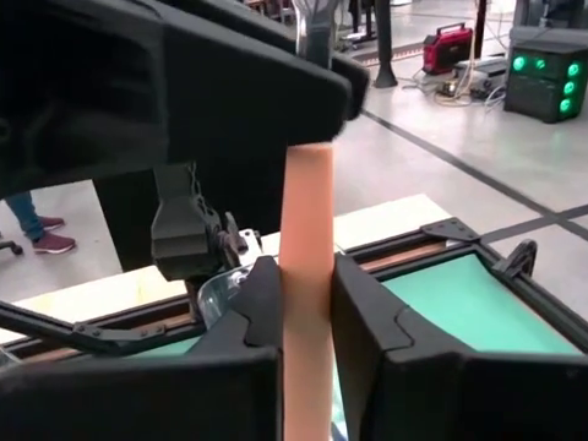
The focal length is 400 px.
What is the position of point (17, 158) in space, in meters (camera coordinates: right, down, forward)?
(-0.060, -0.013, 0.082)

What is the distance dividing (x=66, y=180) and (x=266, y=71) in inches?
2.11

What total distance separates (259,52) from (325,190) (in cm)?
3.3

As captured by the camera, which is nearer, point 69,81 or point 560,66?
point 69,81

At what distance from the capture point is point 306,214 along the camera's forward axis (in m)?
0.093

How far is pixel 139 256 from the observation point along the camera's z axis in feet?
5.608

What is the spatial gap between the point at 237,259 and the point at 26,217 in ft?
7.769

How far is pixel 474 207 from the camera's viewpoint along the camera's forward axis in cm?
213.0

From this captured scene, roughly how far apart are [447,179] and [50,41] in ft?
8.295

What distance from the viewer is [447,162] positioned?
2.590 meters

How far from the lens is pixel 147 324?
0.535 meters

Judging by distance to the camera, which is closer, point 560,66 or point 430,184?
point 430,184

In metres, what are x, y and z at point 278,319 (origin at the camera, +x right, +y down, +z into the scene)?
(-0.003, 0.018, 0.074)

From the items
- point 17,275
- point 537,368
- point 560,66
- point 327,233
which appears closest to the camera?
point 537,368

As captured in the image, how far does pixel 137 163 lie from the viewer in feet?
0.281

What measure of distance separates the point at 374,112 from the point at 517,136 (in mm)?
1192

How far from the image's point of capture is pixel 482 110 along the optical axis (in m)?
3.204

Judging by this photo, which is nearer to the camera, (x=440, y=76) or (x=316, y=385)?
(x=316, y=385)

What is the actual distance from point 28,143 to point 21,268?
2.664 m

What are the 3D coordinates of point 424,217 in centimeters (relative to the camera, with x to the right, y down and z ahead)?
(21.2, -0.5, 66.9)

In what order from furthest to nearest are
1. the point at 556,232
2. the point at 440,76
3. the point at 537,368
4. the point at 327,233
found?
the point at 440,76 → the point at 556,232 → the point at 327,233 → the point at 537,368

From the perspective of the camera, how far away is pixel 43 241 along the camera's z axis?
7.787 feet

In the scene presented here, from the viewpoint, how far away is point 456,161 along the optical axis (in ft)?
8.491
